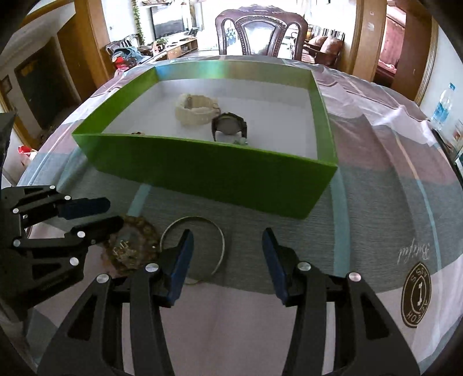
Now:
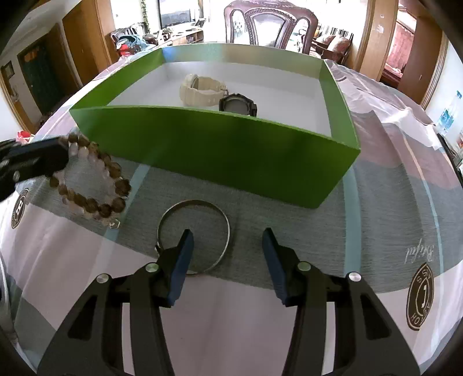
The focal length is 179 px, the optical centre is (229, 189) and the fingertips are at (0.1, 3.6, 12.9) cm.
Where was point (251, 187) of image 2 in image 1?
[243, 202]
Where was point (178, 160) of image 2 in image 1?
[176, 181]
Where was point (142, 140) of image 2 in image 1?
[142, 164]
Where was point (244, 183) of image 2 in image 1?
[237, 198]
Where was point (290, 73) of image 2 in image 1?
[280, 86]
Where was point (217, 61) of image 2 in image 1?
[209, 77]
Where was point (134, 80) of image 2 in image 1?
[131, 101]
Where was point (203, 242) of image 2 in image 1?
[201, 254]
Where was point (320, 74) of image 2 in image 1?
[309, 85]
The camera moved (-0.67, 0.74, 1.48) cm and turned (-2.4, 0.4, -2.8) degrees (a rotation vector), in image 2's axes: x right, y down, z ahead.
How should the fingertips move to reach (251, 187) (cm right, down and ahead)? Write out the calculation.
In image 1: (243, 202)
Lens distortion: small
Corrected for the turn = (243, 202) rotated by (2.4, -0.4, 2.8) degrees = (241, 195)
Shift in x = 241 − 251 = -10 px
Pixels from centre = 241 − 229 = 12 px
Depth = (focal length × move right − pixels from centre × move ahead) / shift = (179 × (-0.67) − 12 × 1.48) / (-10) = (-119.93 − 17.76) / (-10) = -137.69 / (-10) = 13.8 cm
Right of the camera = (x − centre x) × depth / focal length = (251 − 229) × 13.8 / 179 = 1.7 cm
Down from the camera = (y − centre y) × depth / focal length = (187 − 189) × 13.8 / 179 = -0.2 cm
From the fingertips = (right, down, depth) − fingertips = (1.7, -0.2, 13.8) − (0.1, 3.6, 12.9) = (1.6, -3.8, 0.9) cm
Would the fingertips close on that exact spot? no
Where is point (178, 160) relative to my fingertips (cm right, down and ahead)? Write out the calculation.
In image 1: (176, 181)
Lens distortion: too large to triangulate
Depth by eye ≈ 14.4 cm
Right of the camera = (x − centre x) × depth / focal length = (178 − 229) × 14.4 / 179 = -4.1 cm
Down from the camera = (y − centre y) × depth / focal length = (160 − 189) × 14.4 / 179 = -2.3 cm
From the fingertips = (right, down, depth) − fingertips = (-4.1, -2.3, 14.4) − (0.1, 3.6, 12.9) = (-4.2, -5.9, 1.5) cm
Would the fingertips close on that exact spot? no
